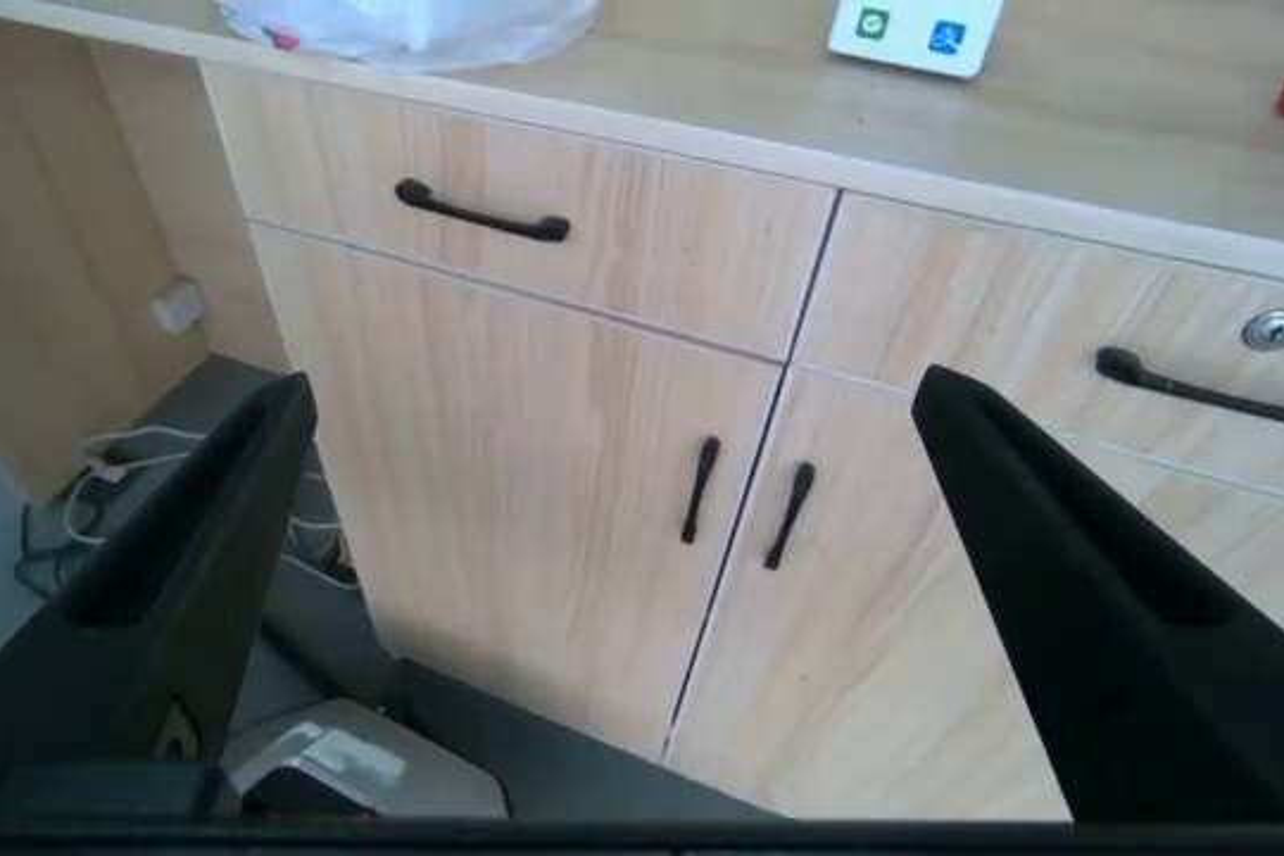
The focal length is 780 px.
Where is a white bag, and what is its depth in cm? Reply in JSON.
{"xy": [414, 36], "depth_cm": 38.0}
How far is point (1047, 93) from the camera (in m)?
0.440
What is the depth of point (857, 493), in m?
0.527
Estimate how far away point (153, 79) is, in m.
1.157
